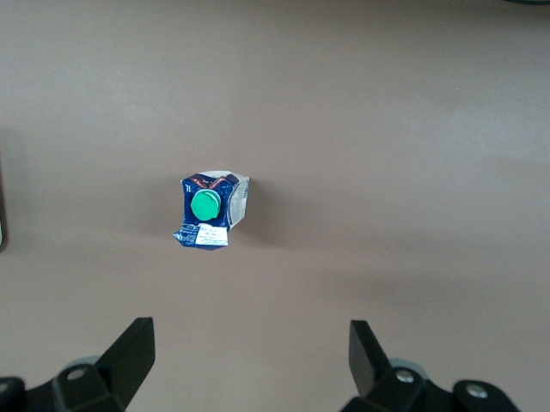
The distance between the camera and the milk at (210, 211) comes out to 35.9 centimeters.
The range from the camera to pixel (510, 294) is 59.6 centimeters.
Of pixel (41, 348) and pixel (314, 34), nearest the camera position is pixel (314, 34).
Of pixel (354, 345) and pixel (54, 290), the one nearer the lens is pixel (354, 345).
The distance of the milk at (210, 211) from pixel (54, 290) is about 42.7 centimeters.
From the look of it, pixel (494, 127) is 54.7 centimeters from the camera.
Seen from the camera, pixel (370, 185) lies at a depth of 56.2 centimeters.
